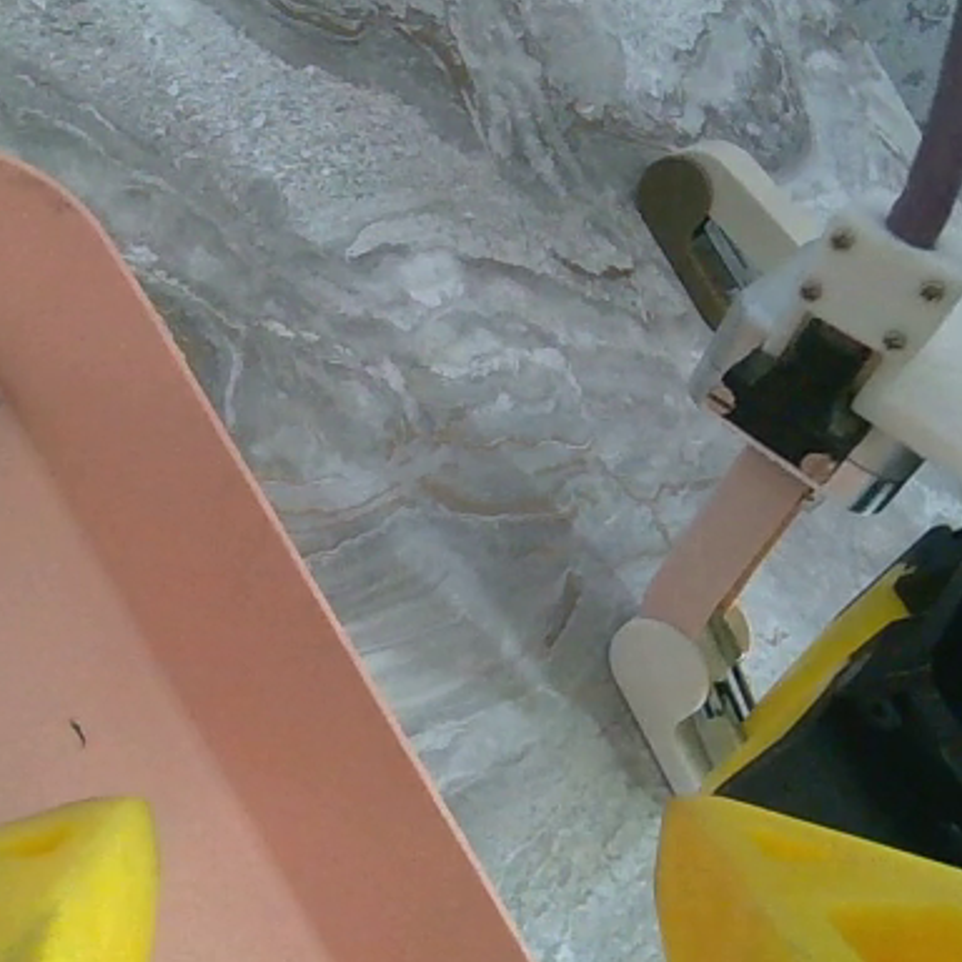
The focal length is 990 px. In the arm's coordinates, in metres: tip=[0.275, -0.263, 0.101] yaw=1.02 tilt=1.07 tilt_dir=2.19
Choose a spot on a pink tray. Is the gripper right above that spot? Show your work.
Pink tray: pixel (134, 599)
Going straight down, the gripper lands at: (92, 912)
Error right in the picture ≈ -0.003 m
Error up in the picture ≈ 0.050 m
Picture right, in the arm's axes = (cos(yaw), sin(yaw)) = (cos(1.02), sin(1.02)) = (0.523, 0.852)
Picture up, in the arm's axes = (-sin(yaw), cos(yaw)) = (-0.852, 0.523)
Move = error right × picture right + error up × picture up = -0.003 × (0.523, 0.852) + 0.050 × (-0.852, 0.523) = (-0.044, 0.024) m
Target = tip + move = (0.275, -0.263) + (-0.044, 0.024) = (0.231, -0.239) m
Length of the move = √((-0.044)² + 0.024²) = 0.050 m
Lined up (within 0.02 m)? 0.050 ≥ 0.02, so no
